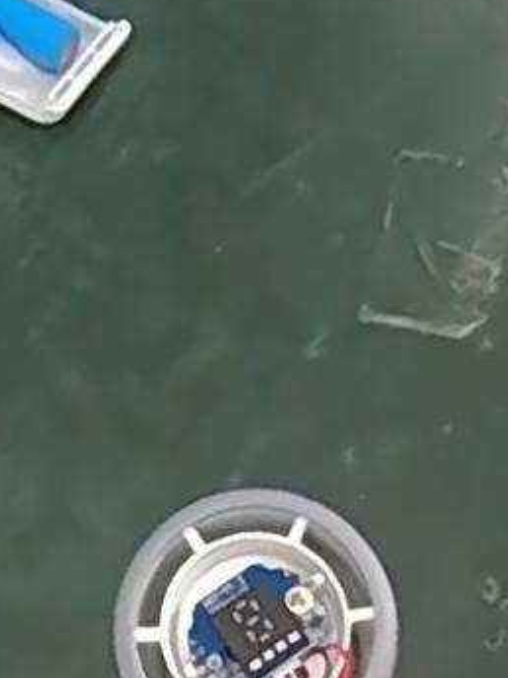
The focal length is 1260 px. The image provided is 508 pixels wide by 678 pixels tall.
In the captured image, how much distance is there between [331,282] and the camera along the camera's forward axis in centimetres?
34.9

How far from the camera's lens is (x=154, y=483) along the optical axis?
0.326 m

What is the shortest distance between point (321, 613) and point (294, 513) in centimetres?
2.2

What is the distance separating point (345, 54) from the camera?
0.378 meters

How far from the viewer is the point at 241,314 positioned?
346 millimetres

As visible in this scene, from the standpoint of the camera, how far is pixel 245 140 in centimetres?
36.7

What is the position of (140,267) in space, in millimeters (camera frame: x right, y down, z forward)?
(-32, -20, 352)

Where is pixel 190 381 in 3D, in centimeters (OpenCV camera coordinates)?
(-1.7, 1.1, 33.8)

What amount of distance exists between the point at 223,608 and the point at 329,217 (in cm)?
13.2

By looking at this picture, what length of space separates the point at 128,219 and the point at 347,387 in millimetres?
79

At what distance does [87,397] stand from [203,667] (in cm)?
9.8

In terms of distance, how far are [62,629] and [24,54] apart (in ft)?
0.543

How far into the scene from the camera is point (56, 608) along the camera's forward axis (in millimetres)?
313

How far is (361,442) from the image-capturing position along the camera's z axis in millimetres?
332

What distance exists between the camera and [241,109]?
371mm

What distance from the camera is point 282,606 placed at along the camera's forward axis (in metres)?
0.266

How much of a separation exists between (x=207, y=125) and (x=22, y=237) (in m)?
0.063

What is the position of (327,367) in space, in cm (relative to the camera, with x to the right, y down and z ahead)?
(2.0, 0.8, 33.9)
